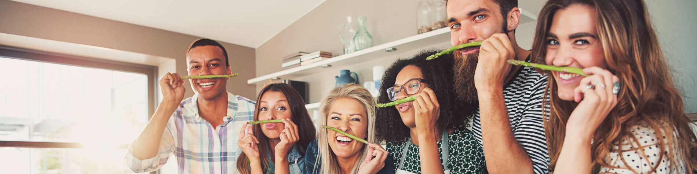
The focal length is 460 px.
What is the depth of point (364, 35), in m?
3.789
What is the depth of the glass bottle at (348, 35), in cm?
392.2
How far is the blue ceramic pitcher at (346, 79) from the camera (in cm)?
392.4
